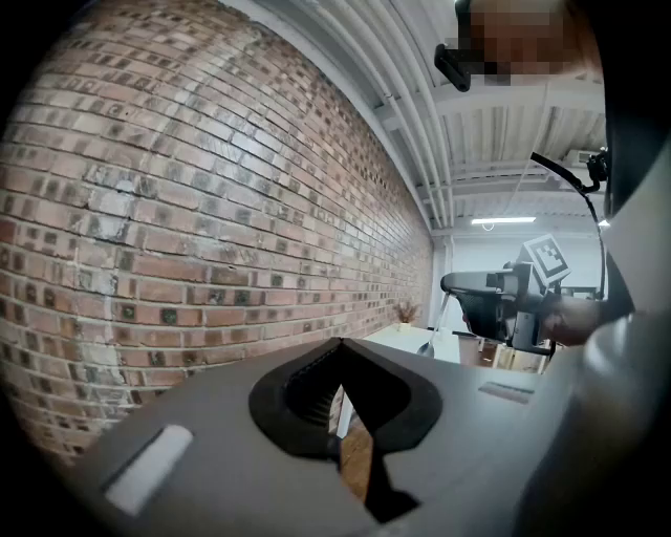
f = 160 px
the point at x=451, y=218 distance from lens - 2.69 meters
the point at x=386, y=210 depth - 1.24 meters
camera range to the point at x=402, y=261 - 1.58 meters
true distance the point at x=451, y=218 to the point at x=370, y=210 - 2.67 meters
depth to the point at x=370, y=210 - 1.02 meters
